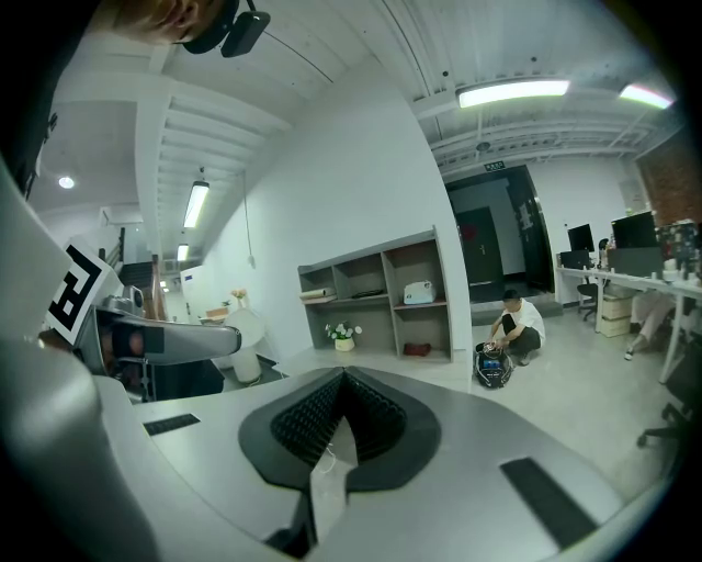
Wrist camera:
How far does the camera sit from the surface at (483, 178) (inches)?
91.4 in
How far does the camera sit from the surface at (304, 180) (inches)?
44.0 in
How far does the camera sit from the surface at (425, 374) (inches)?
23.3 in
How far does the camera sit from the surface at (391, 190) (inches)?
31.2 in
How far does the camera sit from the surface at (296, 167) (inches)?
45.2 in
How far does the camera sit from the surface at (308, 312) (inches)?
44.0 in
